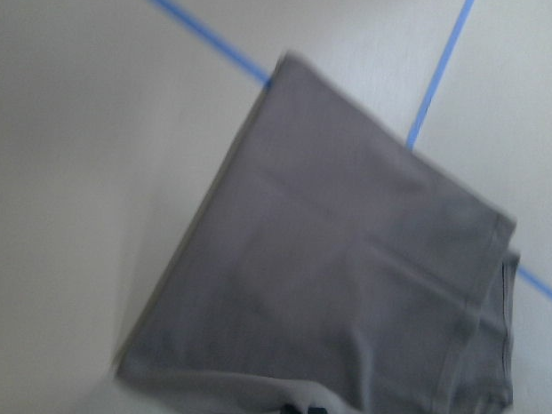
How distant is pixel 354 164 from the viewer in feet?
1.263

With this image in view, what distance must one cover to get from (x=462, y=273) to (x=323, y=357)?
7.01 inches

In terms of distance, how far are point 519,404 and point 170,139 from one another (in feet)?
1.518

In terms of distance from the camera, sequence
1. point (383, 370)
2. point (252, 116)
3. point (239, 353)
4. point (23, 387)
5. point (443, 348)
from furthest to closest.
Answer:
1. point (443, 348)
2. point (383, 370)
3. point (252, 116)
4. point (239, 353)
5. point (23, 387)

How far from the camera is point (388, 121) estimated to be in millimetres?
405

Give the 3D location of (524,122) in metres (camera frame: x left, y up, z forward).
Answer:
(-0.290, 0.099, 0.481)

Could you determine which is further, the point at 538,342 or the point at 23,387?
the point at 538,342

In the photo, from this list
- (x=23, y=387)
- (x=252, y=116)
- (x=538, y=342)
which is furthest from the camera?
(x=538, y=342)

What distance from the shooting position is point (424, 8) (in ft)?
1.416

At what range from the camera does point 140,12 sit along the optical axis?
1.047 feet

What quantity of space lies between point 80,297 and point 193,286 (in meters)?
0.079

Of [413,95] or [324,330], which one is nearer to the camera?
[324,330]

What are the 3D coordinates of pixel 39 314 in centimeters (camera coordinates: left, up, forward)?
(16.2, -7.4, 28.2)

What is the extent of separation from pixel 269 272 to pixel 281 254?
18 millimetres

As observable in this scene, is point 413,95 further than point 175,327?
Yes

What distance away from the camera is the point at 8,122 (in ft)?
0.923

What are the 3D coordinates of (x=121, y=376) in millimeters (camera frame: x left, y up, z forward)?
(112, -122, 297)

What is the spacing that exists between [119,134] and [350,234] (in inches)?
8.36

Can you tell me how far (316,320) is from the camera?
0.353 meters

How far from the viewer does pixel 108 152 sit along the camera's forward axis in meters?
0.305

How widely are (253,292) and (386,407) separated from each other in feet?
0.553

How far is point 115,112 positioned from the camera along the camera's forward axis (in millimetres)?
309

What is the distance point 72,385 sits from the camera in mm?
287
